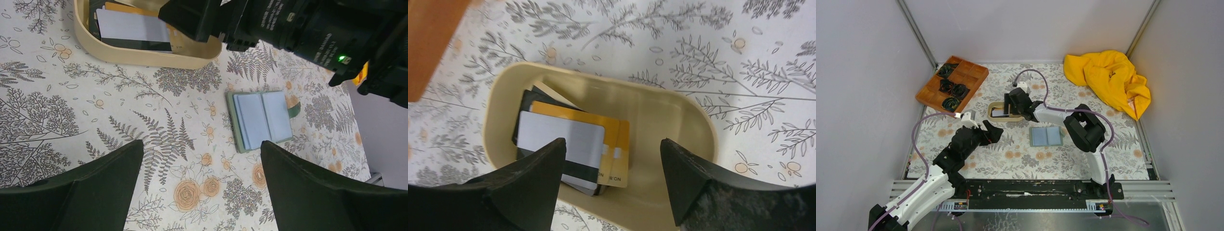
how far from the credit cards near column 571, row 147 are the gripper tips right now
A: 0.5 cm
B: 4.6 cm
C: 2.2 cm
D: 1.0 cm
B
teleop check: sideways distance from claw to the beige oval tray near column 677, row 120?
A: right by 5.3 cm
B: left by 5.3 cm
A
Project the fingertip-to-beige oval tray near column 677, row 120 vector onto the approach axis: how long is it?
A: 1.2 cm
B: 2.6 cm
B
